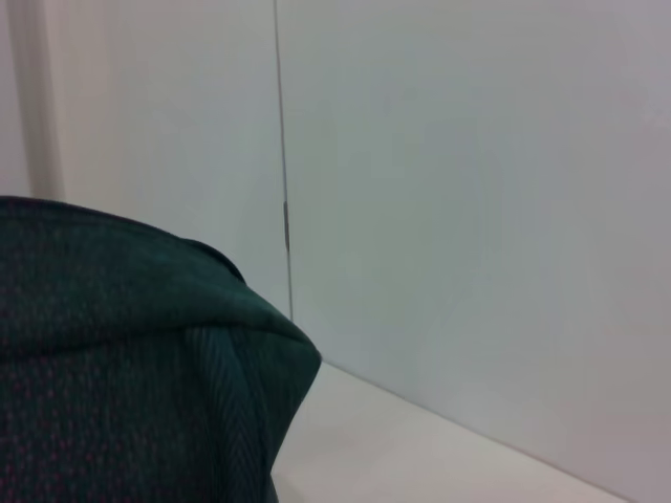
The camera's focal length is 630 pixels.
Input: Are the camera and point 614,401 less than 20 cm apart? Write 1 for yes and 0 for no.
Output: 0
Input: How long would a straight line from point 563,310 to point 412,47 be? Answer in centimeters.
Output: About 20.3 cm.
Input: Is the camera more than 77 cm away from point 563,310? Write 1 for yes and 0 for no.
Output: 0
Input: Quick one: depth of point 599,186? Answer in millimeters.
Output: About 350 mm.
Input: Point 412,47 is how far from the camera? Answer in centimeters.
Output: About 43.9 cm.
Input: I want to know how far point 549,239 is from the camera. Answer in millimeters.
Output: About 381 mm.
